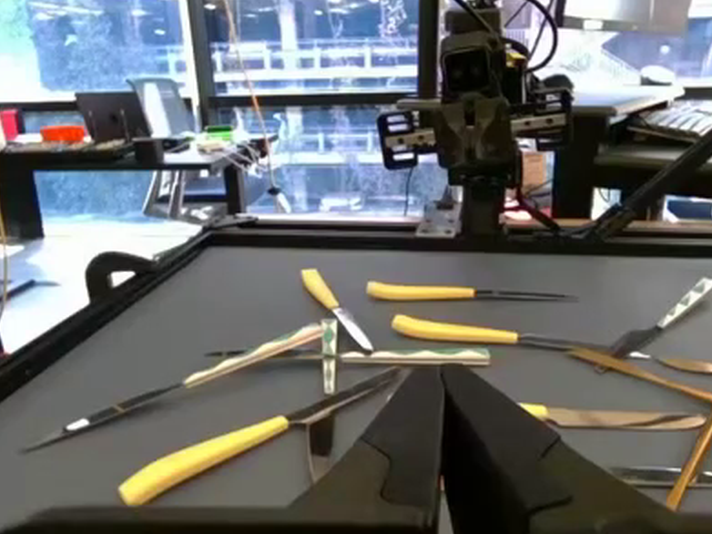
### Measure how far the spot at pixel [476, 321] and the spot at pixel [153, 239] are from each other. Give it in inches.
Somewhere around 131.3 in.

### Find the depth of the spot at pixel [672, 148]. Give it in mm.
Close to 1025 mm.

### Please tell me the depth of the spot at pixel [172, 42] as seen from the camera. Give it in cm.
The depth is 350.5 cm.

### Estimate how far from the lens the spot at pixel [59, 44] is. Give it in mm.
It's 3586 mm away.

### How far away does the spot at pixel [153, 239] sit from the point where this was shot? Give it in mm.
It's 3600 mm away.

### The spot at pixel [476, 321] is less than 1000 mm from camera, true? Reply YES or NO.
YES

